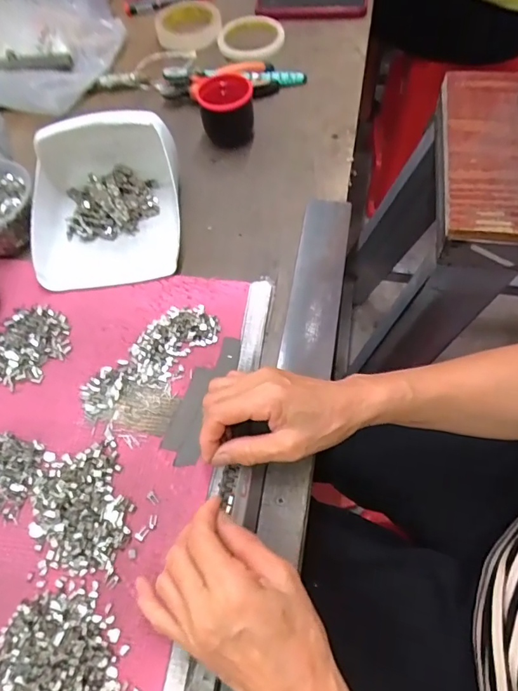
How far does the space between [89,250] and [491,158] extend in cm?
49.6

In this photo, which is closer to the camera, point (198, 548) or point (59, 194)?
point (198, 548)

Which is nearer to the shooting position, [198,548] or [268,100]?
[198,548]

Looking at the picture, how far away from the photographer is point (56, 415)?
41.0 cm

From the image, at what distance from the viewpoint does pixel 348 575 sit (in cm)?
45.5

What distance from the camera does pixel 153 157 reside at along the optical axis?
51.0 centimetres

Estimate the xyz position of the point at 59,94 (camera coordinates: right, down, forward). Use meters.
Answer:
(-0.260, -0.328, 0.607)

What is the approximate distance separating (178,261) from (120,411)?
173 millimetres

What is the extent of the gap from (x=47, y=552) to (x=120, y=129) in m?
0.407

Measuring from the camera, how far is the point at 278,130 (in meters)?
0.575

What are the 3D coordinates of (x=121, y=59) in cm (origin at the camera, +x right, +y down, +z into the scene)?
(-20.1, -41.9, 68.0)

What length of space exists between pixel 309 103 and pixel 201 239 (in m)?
0.248

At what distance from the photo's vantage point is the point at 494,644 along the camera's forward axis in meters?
0.386

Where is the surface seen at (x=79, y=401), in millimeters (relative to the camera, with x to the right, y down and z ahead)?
(-160, 50, 414)

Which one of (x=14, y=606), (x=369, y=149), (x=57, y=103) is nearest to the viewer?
(x=14, y=606)

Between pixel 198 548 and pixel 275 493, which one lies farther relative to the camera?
pixel 275 493

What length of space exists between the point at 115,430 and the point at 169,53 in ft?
1.935

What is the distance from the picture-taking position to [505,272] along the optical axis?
0.577m

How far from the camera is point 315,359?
422 millimetres

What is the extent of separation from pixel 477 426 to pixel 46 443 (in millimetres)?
365

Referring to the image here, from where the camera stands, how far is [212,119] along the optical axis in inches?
21.50

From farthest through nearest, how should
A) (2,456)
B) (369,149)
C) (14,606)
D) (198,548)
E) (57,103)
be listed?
(369,149) → (57,103) → (2,456) → (14,606) → (198,548)

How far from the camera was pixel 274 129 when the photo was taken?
1.884ft
